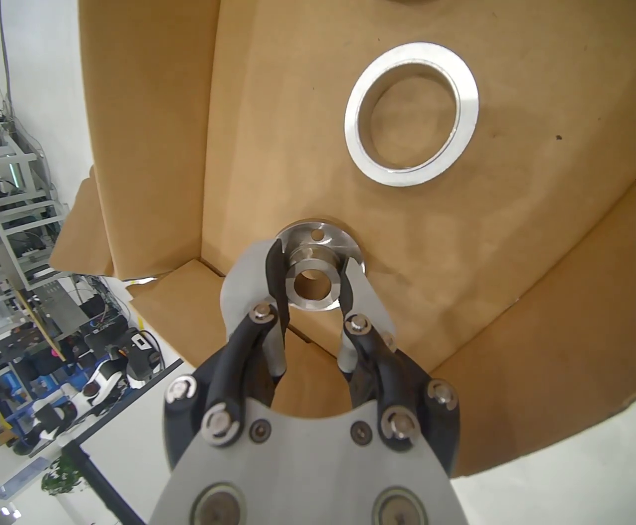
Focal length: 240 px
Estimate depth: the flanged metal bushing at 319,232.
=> 13.0 centimetres.
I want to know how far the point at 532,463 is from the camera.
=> 13.8 centimetres.
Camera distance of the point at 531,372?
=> 7.9 centimetres.
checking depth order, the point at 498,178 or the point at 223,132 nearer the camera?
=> The point at 498,178.
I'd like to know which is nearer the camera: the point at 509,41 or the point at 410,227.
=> The point at 509,41.
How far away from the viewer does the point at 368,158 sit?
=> 10.5 centimetres.
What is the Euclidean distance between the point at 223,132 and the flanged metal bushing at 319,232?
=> 9.3 centimetres.
